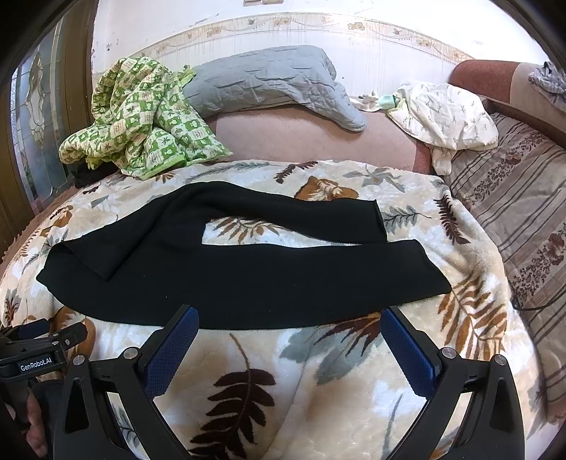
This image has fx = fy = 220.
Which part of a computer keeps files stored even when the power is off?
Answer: The hard drive or SSD
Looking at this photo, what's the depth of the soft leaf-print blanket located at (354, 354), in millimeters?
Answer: Approximately 176 millimetres.
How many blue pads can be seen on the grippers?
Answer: There are two blue pads.
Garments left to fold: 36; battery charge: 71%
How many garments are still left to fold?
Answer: 36 garments
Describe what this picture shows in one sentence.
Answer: A black piece of clothing lies spread out on a leaf-patterned cover, with bunched-up bedding and cushions behind it and black gripper jaws with blue pads in front.
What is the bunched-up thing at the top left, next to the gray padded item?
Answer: Green and white patterned bedding
